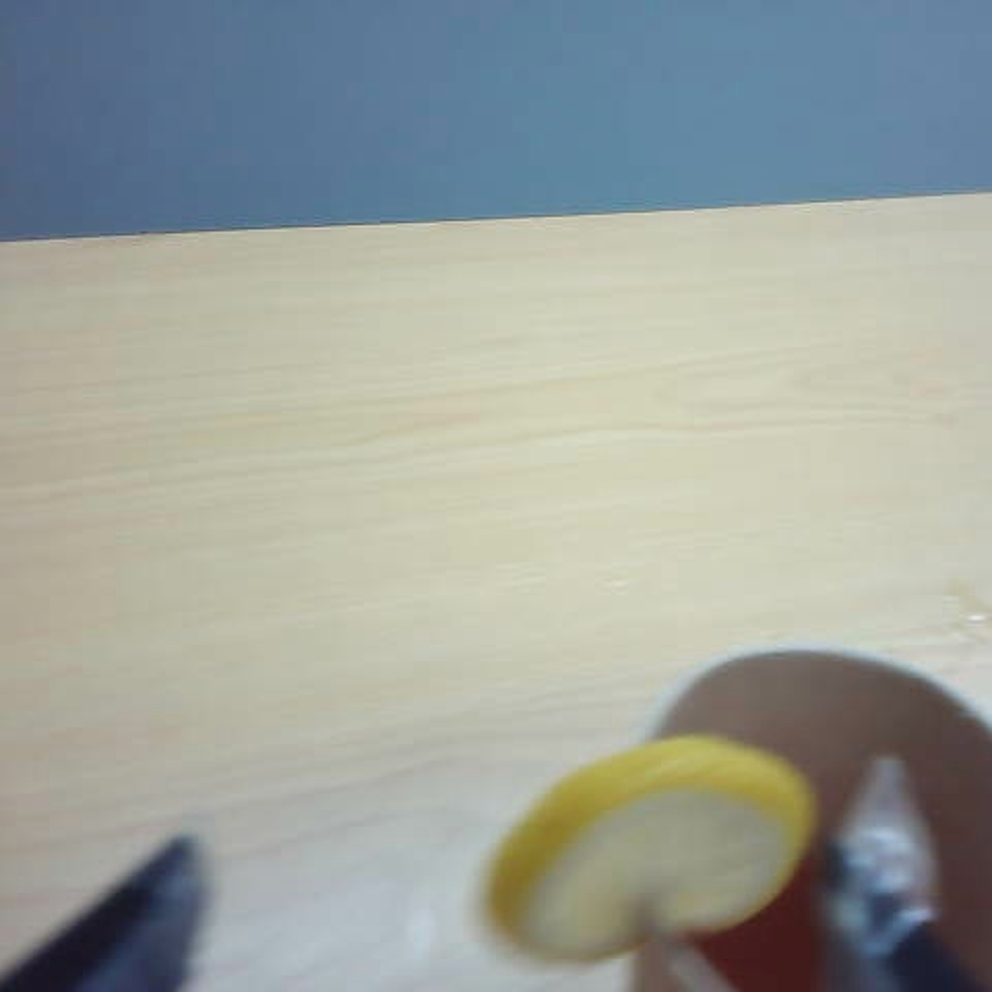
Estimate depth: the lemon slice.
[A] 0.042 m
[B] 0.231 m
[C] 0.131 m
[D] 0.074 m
C
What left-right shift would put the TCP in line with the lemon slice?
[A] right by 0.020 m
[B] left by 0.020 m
A
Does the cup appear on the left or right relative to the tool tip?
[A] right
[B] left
A
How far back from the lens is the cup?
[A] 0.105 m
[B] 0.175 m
B
